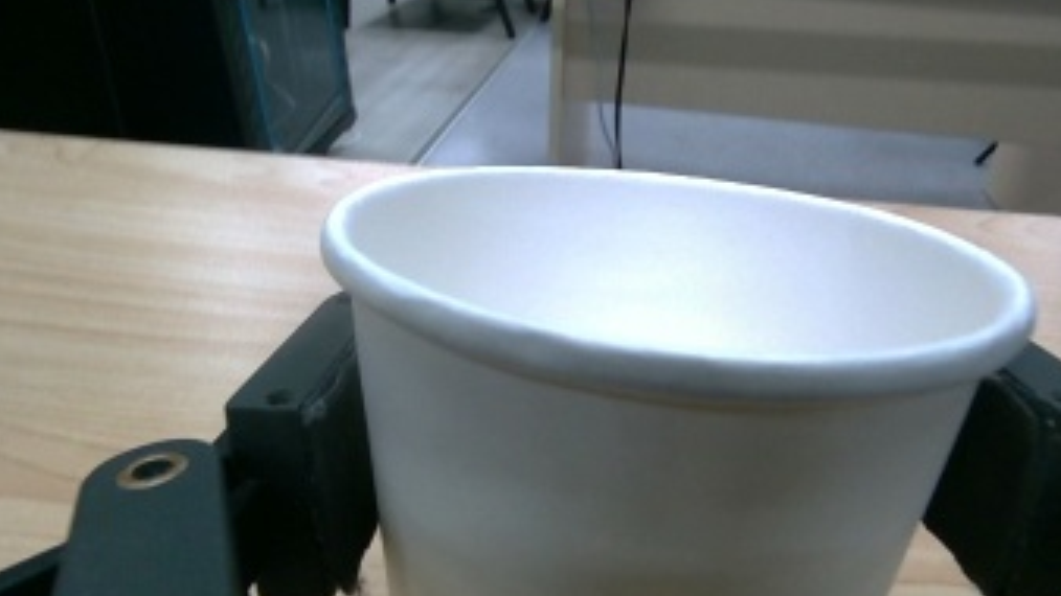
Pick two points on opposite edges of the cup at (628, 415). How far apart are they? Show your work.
Actual size ≈ 5.7 cm
Opposite edges: (368, 415), (962, 415)
Size in the image = 962 − 368 = 594 px
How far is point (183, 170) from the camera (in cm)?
30.2
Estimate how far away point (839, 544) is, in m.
0.061
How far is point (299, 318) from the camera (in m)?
0.217
